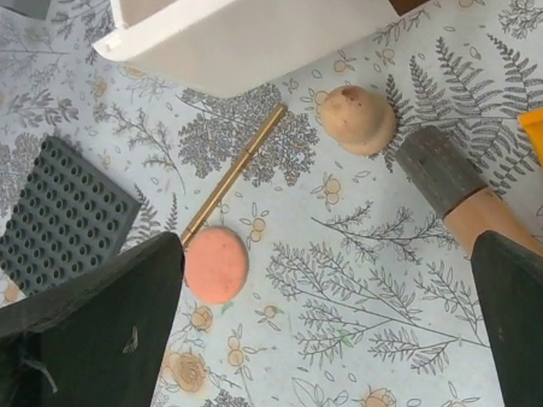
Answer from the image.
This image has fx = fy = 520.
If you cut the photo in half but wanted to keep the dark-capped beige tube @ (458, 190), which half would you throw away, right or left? left
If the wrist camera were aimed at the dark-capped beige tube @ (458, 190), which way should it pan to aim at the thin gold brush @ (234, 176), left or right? left
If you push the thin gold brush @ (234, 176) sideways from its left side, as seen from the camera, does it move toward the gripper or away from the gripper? toward the gripper
